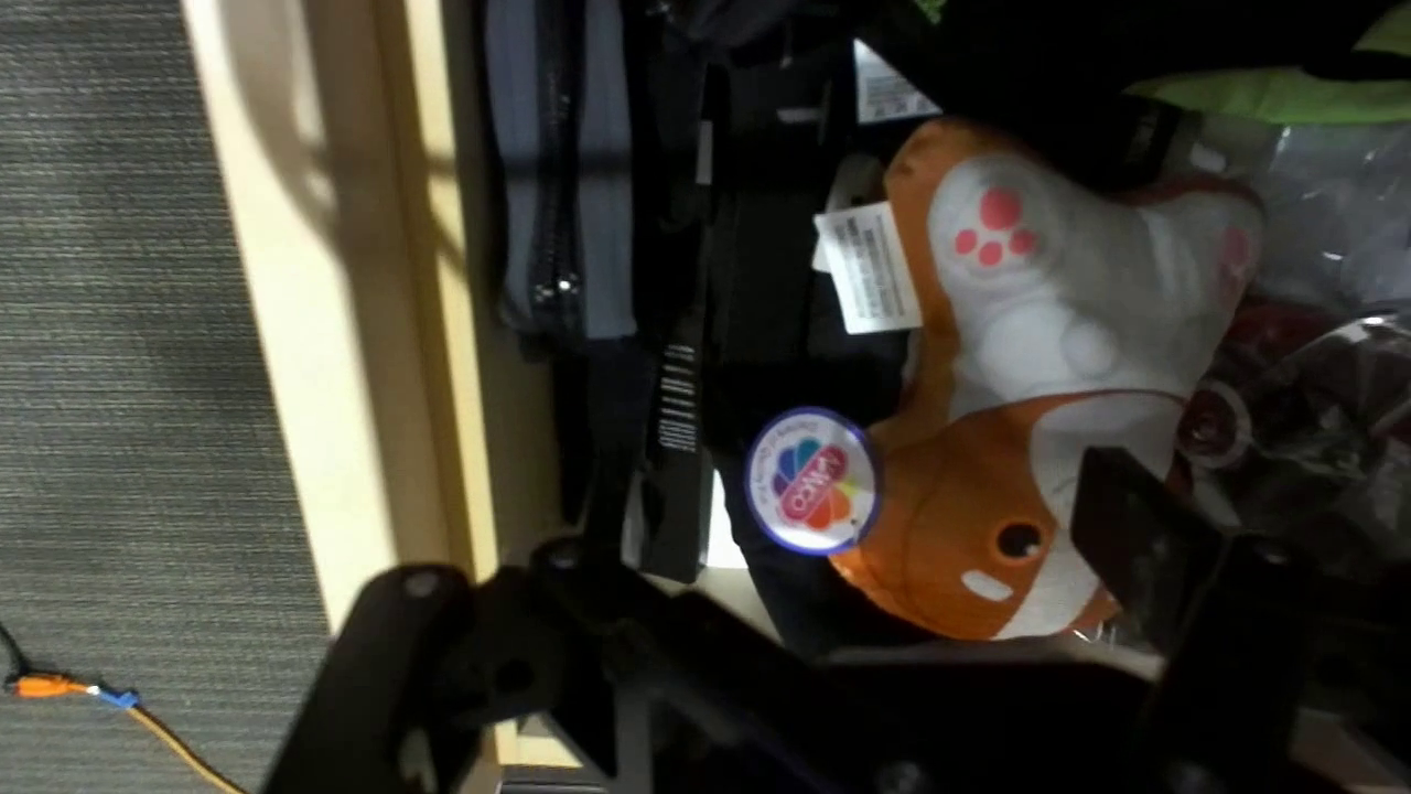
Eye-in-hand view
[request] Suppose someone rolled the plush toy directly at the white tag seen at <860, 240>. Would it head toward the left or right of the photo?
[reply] Left
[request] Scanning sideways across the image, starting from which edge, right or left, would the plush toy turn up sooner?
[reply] Right
